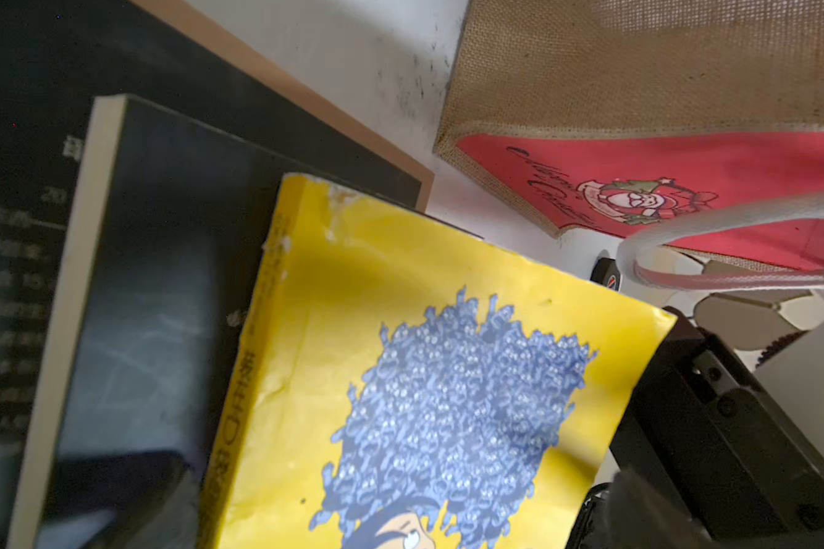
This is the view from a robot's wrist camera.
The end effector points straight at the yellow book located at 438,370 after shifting 1.0 centimetres to the right and 1.3 centimetres up.
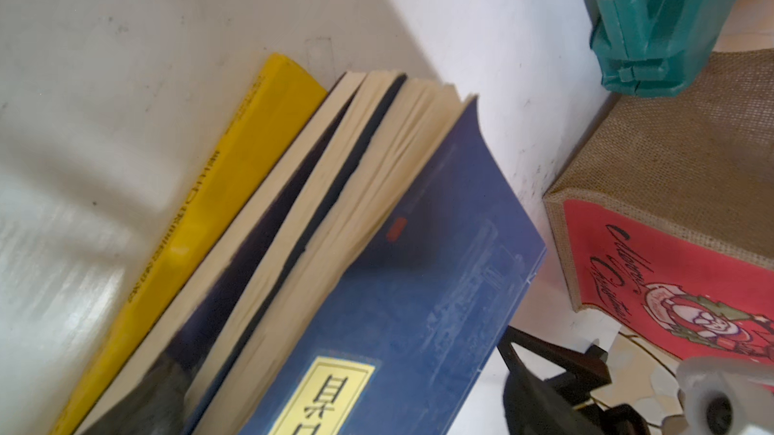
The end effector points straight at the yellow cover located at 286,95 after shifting 2.1 centimetres to the left and 6.8 centimetres up.
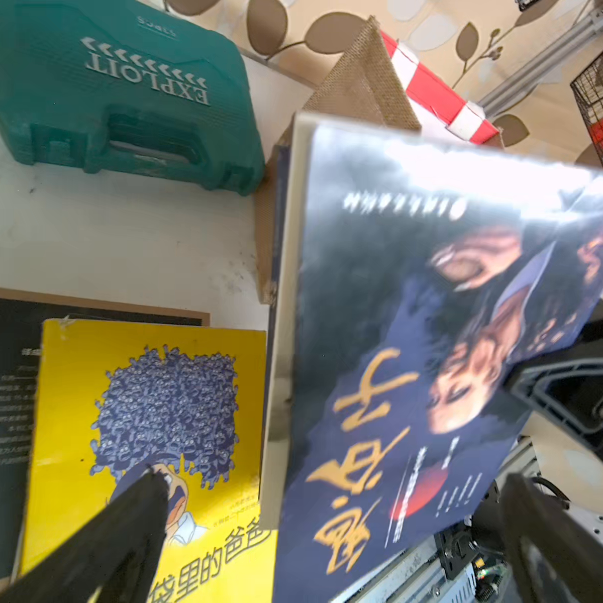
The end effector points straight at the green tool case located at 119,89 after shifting 20.9 centimetres to the left and 11.3 centimetres up.
